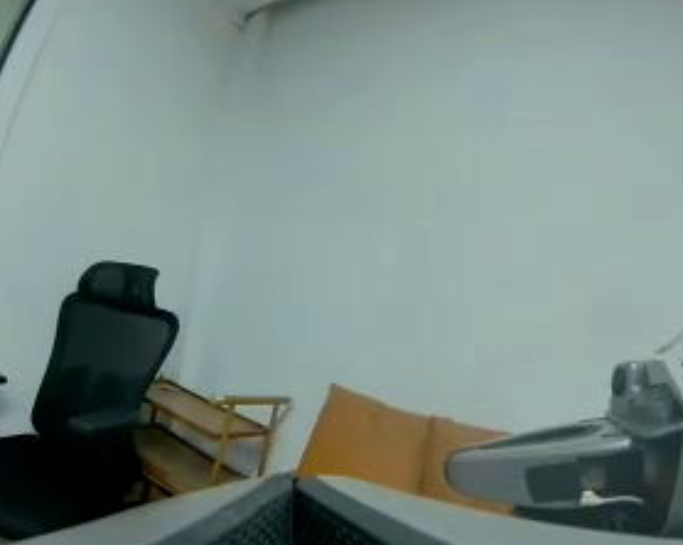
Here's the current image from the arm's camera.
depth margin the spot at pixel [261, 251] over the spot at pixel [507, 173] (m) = 0.38
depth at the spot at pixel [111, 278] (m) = 1.19
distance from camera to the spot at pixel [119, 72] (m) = 1.29
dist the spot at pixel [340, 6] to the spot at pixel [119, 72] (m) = 1.09
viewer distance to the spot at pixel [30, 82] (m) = 0.98
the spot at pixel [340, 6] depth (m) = 1.64
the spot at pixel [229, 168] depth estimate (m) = 1.71
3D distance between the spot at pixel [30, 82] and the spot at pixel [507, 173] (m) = 1.66
